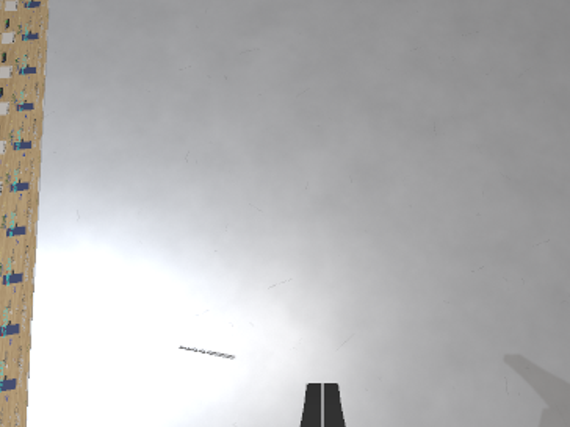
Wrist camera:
Q1. Who's closer to the camera, pixel (234,80) or pixel (171,324)?
A1. pixel (171,324)

Q2. Which is at a greater distance from the camera, pixel (558,53) or pixel (54,247)?
A2. pixel (558,53)

Q3. Distance of pixel (140,180) from the lens, in meters?
A3. 0.489

Q4. Give me the range from the camera to pixel (21,5). [meters]
A4. 1.762

Q5. Please report the distance between the lens and pixel (273,349). [meters]
A5. 0.426

Q6. Pixel (21,5) and pixel (140,180): distance, in meters?
A6. 1.763

